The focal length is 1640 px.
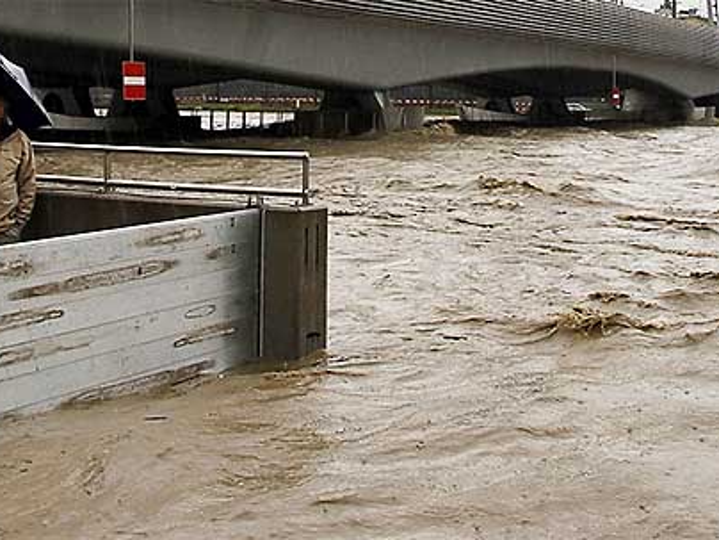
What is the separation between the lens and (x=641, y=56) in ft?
228

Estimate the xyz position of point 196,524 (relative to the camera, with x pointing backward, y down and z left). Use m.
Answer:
(-6.35, 0.99, 0.63)

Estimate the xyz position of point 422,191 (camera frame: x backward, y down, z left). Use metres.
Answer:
(-26.94, -1.29, -1.04)

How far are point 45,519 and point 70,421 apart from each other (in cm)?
156

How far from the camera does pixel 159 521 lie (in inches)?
252

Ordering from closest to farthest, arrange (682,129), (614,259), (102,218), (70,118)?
(102,218) < (614,259) < (70,118) < (682,129)

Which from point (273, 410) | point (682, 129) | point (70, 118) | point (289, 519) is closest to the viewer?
point (289, 519)

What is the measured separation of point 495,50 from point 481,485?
50189mm

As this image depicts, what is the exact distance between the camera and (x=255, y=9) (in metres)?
41.9

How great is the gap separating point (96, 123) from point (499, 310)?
4285cm

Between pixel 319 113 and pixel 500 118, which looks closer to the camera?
pixel 319 113

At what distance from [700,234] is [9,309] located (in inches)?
520

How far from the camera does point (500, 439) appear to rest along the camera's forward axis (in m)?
7.83

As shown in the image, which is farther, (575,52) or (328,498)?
(575,52)

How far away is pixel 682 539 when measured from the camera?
6129 millimetres

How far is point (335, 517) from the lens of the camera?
649 centimetres

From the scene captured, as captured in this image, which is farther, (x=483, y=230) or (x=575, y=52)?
(x=575, y=52)

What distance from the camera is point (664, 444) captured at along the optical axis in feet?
25.3

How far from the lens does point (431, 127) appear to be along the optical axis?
59.6 metres

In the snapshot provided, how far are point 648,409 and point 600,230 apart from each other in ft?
38.1

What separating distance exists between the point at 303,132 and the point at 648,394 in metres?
45.3

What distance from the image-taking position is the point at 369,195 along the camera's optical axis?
25845 millimetres

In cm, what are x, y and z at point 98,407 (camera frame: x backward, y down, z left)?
(-822, 69, 131)
